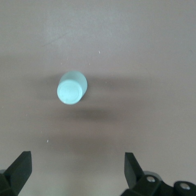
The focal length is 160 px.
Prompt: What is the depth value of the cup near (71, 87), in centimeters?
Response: About 34.0 centimeters.

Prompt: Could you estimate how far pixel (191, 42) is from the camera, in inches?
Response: About 16.1 inches.

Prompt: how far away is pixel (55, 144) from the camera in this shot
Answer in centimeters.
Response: About 47.4 centimeters.

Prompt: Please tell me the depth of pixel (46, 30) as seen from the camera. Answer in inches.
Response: About 15.1 inches.

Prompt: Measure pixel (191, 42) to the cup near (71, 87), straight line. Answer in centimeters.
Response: About 32.3 centimeters.

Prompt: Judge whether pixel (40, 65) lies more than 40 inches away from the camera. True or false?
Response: False.

